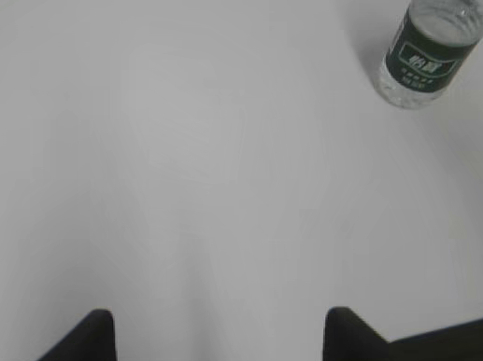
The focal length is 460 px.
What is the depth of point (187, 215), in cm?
37.5
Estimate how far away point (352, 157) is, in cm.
39.3
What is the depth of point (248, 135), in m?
0.41
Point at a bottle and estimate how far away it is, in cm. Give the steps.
Location: (426, 51)
Edge pixels: (400, 20), (463, 62)
Size in pixels = sqrt((463 - 400)^2 + (62 - 20)^2) = 76 px
True size: about 5.7 cm
Distance from the camera = focal length * true size / size in pixels = 460 * 5.7 / 76 = 34.5 cm
